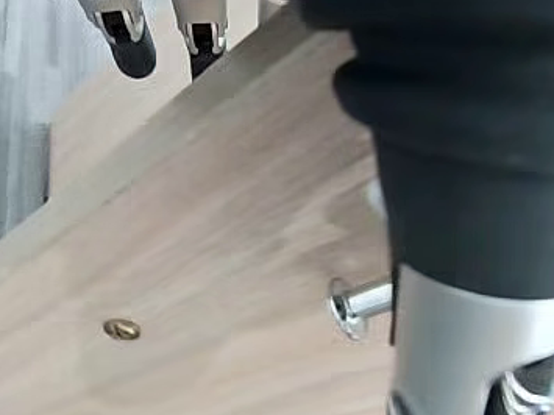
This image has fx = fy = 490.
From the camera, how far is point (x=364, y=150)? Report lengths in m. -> Roughly 0.082 meters from the viewpoint.
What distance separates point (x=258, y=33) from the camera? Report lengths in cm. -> Somewhere near 7.9 centimeters.
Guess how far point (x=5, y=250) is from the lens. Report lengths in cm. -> Roughly 11.6 centimeters.
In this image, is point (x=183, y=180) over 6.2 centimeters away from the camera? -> yes
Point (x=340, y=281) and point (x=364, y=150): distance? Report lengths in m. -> The distance is about 0.031 meters.
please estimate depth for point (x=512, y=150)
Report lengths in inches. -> 2.2 inches or so.
